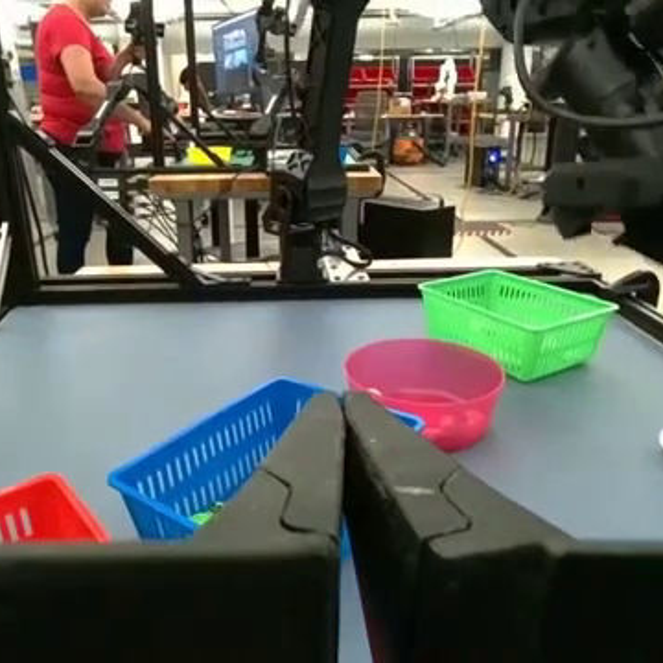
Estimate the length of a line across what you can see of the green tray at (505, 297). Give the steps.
Physical size ≈ 16.3 cm
Edge pixels: (422, 300), (596, 349)
Size in the image = √((596 - 422)² + (349 - 300)²) = 181 px
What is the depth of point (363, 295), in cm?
77.3
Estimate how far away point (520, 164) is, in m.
3.985
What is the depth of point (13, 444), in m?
0.453
